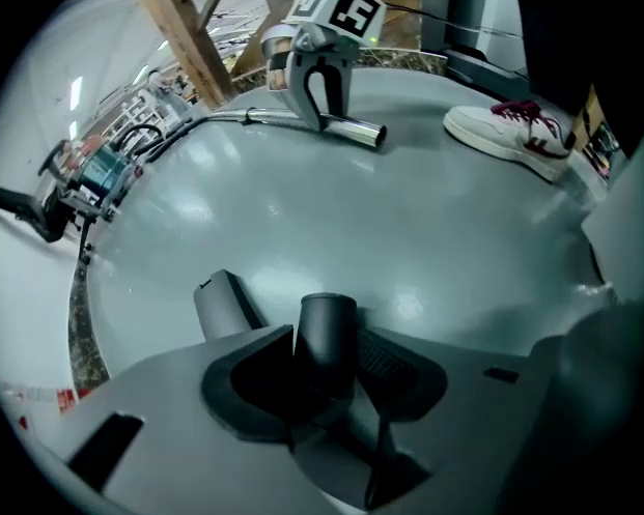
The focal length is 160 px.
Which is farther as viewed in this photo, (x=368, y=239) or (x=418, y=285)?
(x=368, y=239)

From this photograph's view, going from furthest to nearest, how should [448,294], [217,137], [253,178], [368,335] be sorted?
[217,137], [253,178], [448,294], [368,335]

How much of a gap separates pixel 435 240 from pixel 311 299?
0.126 m

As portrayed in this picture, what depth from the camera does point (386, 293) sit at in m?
0.123

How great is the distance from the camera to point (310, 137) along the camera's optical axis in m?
0.229

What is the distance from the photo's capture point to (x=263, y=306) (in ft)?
0.453

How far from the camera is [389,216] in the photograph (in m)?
0.148

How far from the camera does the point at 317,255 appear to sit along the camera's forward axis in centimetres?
14.7

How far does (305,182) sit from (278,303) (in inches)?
5.74

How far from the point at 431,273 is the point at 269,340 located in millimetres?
135

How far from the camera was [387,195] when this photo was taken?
157 mm

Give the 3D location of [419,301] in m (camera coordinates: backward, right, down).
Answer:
(-0.115, 0.081, 0.037)

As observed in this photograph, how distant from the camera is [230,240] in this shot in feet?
0.572

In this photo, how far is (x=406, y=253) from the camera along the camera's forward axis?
0.432ft

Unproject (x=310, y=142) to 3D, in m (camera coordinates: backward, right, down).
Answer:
(-0.221, -0.019, -0.189)

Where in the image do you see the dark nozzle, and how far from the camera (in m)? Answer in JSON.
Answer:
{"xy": [329, 316], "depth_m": 0.096}

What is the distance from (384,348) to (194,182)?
41.2cm

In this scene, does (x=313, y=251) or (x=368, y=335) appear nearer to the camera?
(x=368, y=335)
